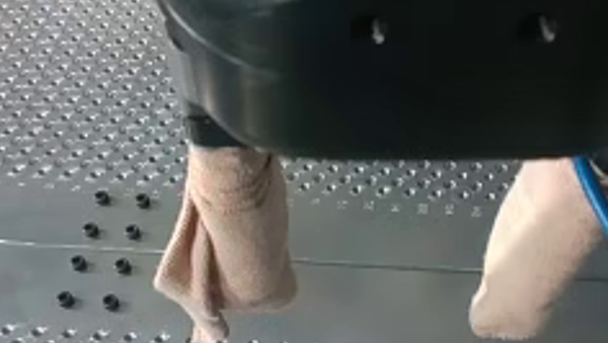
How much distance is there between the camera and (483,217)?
22.35 inches

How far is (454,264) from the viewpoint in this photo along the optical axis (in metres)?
0.540

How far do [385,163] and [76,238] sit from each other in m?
0.236

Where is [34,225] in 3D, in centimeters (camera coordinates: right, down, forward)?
(-19.4, 4.0, 57.7)

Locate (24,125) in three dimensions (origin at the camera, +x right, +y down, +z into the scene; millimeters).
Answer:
(-224, -36, 651)

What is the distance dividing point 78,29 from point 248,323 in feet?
1.177

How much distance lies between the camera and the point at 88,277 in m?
0.543

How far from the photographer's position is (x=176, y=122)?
0.649 meters

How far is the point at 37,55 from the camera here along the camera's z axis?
0.711m

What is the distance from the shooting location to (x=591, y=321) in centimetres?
50.4

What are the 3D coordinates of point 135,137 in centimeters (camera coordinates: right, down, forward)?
(-13.4, -2.6, 63.8)

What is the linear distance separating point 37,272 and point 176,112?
179 millimetres

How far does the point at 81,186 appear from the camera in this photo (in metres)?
0.602

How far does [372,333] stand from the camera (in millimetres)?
503

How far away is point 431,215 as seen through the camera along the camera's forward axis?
57.2cm
